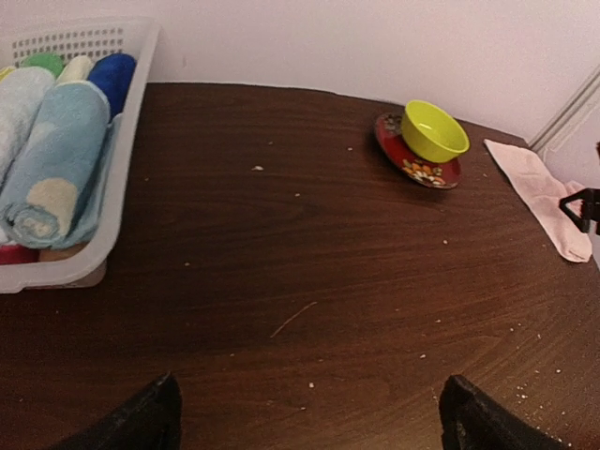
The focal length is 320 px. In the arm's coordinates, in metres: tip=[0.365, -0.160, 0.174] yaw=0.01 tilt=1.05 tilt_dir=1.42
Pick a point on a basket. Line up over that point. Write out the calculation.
Basket: pixel (97, 37)
Going straight down, the gripper lands at: (252, 412)
Offset right in the picture ≈ -0.265 m
Offset up in the picture ≈ 0.351 m
Picture right, in the arm's axes = (cos(yaw), sin(yaw)) = (cos(0.01), sin(0.01)) = (1.000, 0.010)
Picture up, in the arm's axes = (-sin(yaw), cos(yaw)) = (-0.010, 1.000)
Move = offset right × picture right + offset up × picture up = -0.265 × (1.000, 0.010) + 0.351 × (-0.010, 1.000) = (-0.269, 0.348) m
Target = tip + move = (0.365, -0.160) + (-0.269, 0.348) = (0.096, 0.188) m
Distance to move = √((-0.269)² + 0.348²) = 0.440 m
Lined up to begin with (within 0.02 m)? 0.440 ≥ 0.02, so no
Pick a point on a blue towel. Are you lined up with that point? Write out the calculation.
Blue towel: pixel (111, 74)
Going straight down, the gripper lands at: (252, 412)
Offset right in the picture ≈ -0.213 m
Offset up in the picture ≈ 0.293 m
Picture right, in the arm's axes = (cos(yaw), sin(yaw)) = (cos(0.01), sin(0.01)) = (1.000, 0.010)
Picture up, in the arm's axes = (-sin(yaw), cos(yaw)) = (-0.010, 1.000)
Move = offset right × picture right + offset up × picture up = -0.213 × (1.000, 0.010) + 0.293 × (-0.010, 1.000) = (-0.216, 0.291) m
Target = tip + move = (0.365, -0.160) + (-0.216, 0.291) = (0.149, 0.131) m
Distance to move = √((-0.216)² + 0.291²) = 0.362 m
Lined up (within 0.02 m)? 0.362 ≥ 0.02, so no
